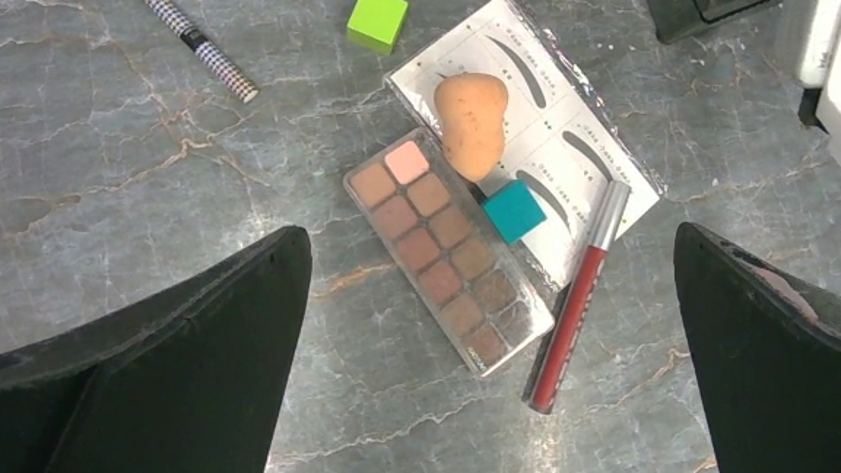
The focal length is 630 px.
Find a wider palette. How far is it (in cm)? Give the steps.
Position in the image: (408, 189)
Edge pixels: (383, 151), (519, 350)
Size in pixels = √((519 − 383)² + (350 − 151)²) = 241 px
Real size ≈ 12.9 cm
Distance = focal length × real size ÷ size in pixels = 630 × 12.9 ÷ 241 = 33.7 cm
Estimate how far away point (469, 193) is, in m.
0.343
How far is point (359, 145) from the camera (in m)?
0.338
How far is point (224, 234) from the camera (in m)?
0.318
